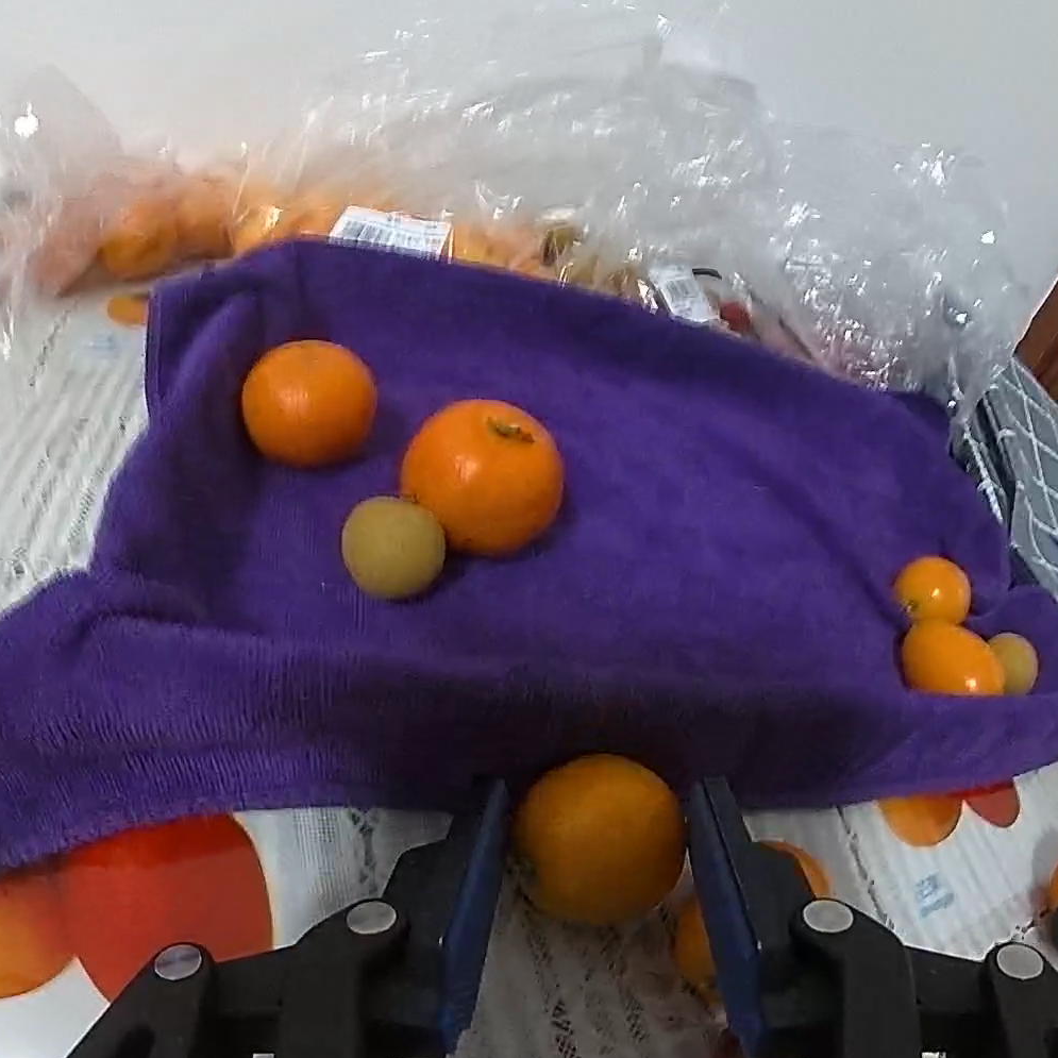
### Is the yellowish fruit more than 1.2 cm wide, edge to edge?
yes

### What's the distance from my viewpoint to the orange? Roughly is fine.
11 cm

### please estimate depth for the yellowish fruit
Roughly is fine.
14 cm

### How far does the purple towel lie from the point of view of this shot? Roughly is fine.
21 cm

